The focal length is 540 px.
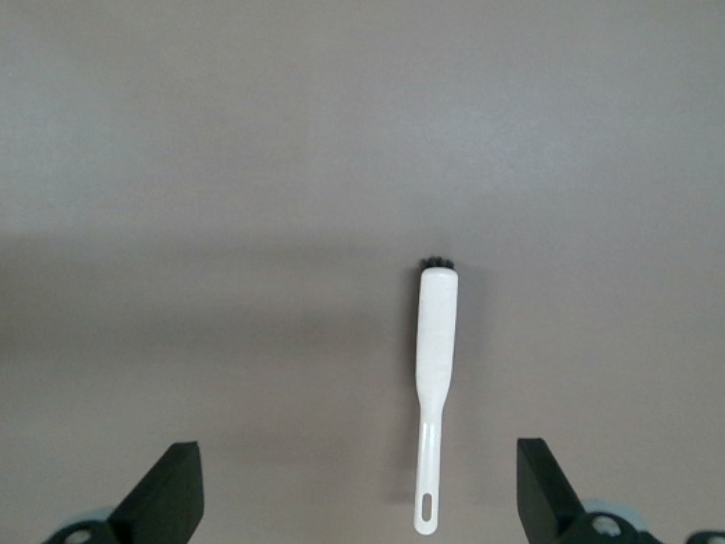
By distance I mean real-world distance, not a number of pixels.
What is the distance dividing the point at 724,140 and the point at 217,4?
1.837ft

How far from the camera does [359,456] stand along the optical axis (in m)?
0.63

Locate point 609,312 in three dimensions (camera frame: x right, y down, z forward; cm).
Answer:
(27.7, 4.5, 58.5)

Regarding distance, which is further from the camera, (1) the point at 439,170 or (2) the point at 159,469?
(1) the point at 439,170

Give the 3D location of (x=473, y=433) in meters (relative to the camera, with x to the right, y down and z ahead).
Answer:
(0.129, 0.187, 0.618)

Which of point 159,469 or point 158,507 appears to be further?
point 159,469

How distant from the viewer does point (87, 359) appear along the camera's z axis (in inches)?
25.04

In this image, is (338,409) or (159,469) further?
(338,409)

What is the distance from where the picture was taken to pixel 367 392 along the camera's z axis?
2.031 feet

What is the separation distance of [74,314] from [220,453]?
0.23 m

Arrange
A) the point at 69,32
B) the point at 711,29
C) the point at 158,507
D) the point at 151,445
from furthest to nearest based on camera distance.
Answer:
1. the point at 151,445
2. the point at 69,32
3. the point at 711,29
4. the point at 158,507

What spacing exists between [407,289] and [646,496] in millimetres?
376

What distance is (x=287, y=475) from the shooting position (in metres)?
0.64

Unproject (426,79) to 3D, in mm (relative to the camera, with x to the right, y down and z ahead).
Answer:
(69, -205, 560)

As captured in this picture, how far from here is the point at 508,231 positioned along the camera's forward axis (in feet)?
1.90

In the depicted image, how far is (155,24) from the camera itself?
0.57 m

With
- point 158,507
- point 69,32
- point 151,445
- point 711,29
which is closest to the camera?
point 158,507

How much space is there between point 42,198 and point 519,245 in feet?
1.75

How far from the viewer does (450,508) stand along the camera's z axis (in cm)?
63.5

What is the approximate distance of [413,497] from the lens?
0.64 metres

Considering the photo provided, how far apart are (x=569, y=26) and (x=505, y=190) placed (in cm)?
18.2

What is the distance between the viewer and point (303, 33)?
56.1 centimetres

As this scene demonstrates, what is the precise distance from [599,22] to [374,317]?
397 mm
